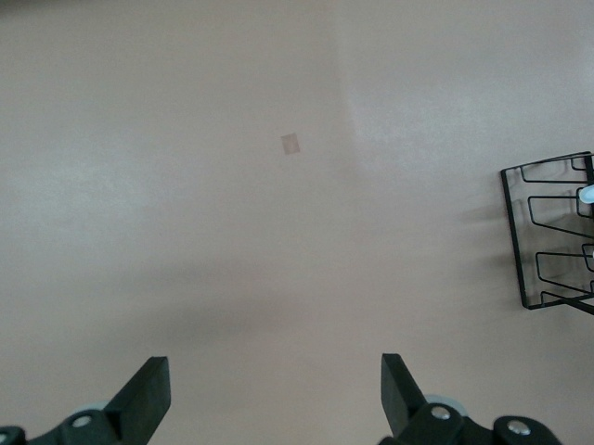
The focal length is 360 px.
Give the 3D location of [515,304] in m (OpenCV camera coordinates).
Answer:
(0.344, 0.125, 0.569)

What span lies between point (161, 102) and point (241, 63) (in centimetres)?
13.8

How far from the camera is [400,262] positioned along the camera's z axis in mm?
568

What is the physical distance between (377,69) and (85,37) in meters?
0.450

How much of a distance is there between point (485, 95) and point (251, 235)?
41.8 centimetres

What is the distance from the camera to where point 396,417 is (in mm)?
125

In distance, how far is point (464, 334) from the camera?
0.576 meters

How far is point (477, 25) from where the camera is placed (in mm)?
532

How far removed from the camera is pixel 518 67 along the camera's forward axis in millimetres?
536

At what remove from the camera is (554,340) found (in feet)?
1.880

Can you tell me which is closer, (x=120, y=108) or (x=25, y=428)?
(x=120, y=108)

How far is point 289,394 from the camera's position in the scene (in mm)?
593

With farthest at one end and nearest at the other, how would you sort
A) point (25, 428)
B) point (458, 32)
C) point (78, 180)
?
point (25, 428) > point (78, 180) > point (458, 32)

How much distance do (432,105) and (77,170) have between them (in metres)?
0.564

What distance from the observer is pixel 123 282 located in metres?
0.584

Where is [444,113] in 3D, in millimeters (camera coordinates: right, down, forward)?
(220, -172, 545)

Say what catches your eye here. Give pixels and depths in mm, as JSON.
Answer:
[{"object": "holder", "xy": [548, 233], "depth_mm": 557}]

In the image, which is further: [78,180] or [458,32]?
[78,180]
